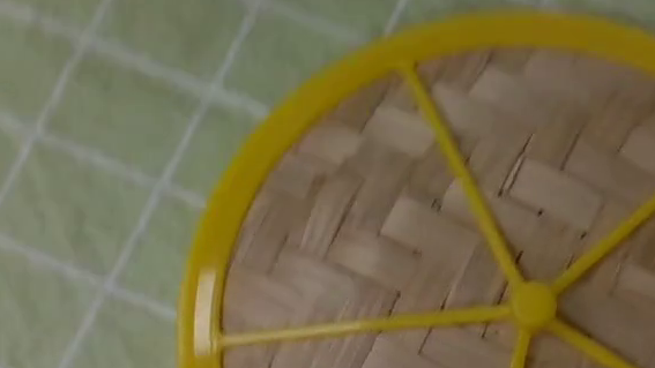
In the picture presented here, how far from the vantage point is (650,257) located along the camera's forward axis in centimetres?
31.2

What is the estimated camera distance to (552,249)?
0.32 meters

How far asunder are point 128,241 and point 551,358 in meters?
0.14

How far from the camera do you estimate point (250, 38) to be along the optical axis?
0.36 meters

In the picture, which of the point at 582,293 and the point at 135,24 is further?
the point at 135,24

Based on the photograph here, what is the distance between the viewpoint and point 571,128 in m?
0.33

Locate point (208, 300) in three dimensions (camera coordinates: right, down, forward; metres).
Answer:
(-0.037, 0.036, 0.330)

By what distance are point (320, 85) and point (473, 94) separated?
1.95 inches

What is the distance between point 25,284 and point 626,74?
205mm

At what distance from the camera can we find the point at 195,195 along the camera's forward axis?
0.35m

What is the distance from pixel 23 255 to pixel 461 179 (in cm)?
14.5

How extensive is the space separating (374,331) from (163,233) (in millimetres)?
79

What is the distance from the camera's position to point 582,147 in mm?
326

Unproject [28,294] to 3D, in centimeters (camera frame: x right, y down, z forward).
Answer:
(-9.6, 3.6, 34.8)

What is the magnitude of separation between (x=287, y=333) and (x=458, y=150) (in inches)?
3.09

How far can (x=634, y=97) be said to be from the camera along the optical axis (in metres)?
0.33

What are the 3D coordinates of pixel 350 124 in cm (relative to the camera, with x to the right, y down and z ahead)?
(0.7, -1.9, 33.7)

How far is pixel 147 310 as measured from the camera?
34.2 cm

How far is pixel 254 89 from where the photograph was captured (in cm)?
35.7
